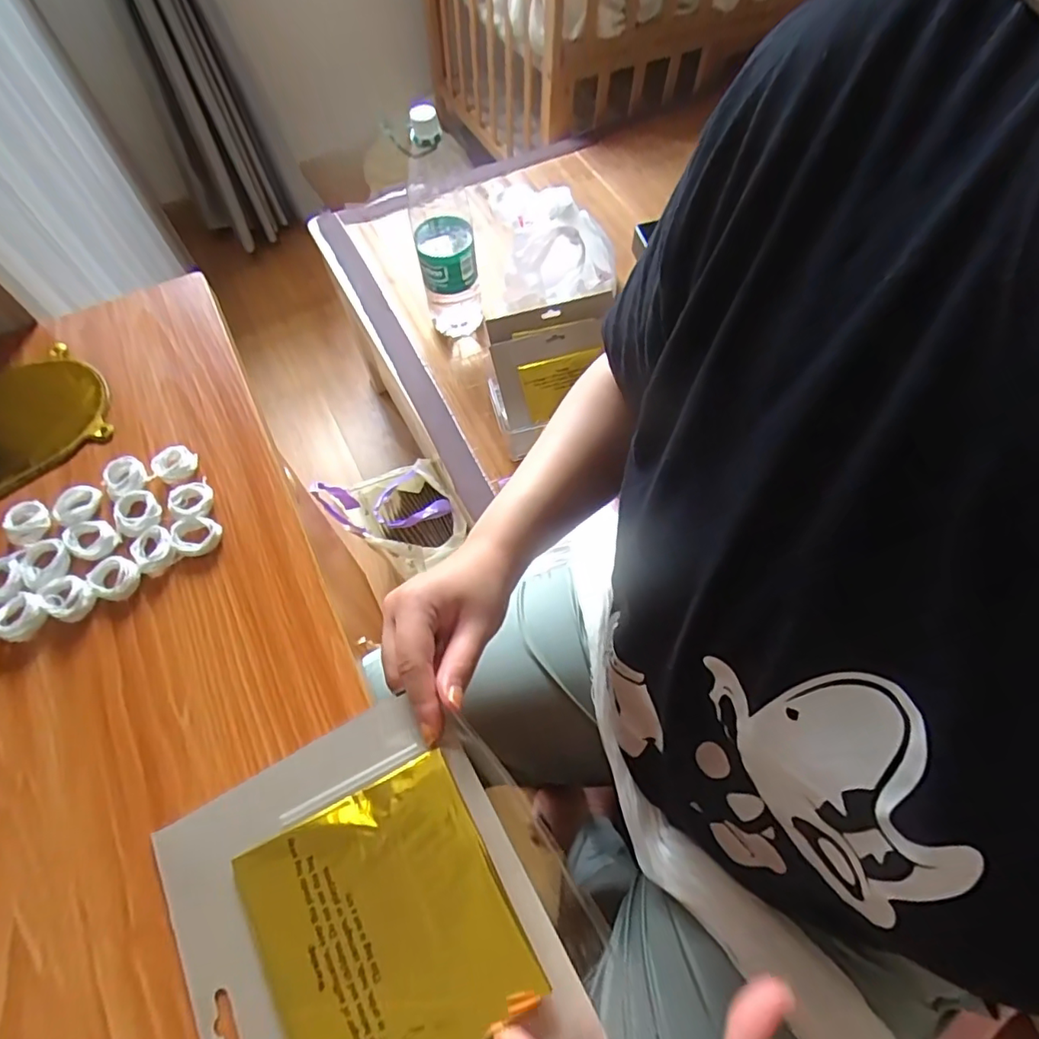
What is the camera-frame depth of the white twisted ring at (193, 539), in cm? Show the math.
Edge pixels: (170, 533), (222, 533)
Actual span parallel to the image plane ≈ 3.5 cm
Span in the image = 222 - 170 = 52 px
Focal length ≈ 560 px
Depth = focal length · actual span / span in the image = 560 · 3.5 / 52 = 37.7 cm
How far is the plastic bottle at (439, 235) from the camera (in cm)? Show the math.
Edge pixels: (426, 102), (453, 339)
Actual span parallel to the image plane ≈ 35.7 cm
Span in the image = √((453 - 426)² + (339 - 102)²) = 239 px
Depth = focal length · actual span / span in the image = 560 · 35.7 / 239 = 83.6 cm
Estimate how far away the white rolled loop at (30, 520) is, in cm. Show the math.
Edge pixels: (2, 523), (52, 523)
Actual span parallel to the image plane ≈ 3.4 cm
Span in the image = 52 - 2 = 50 px
Depth = focal length · actual span / span in the image = 560 · 3.4 / 50 = 38.1 cm
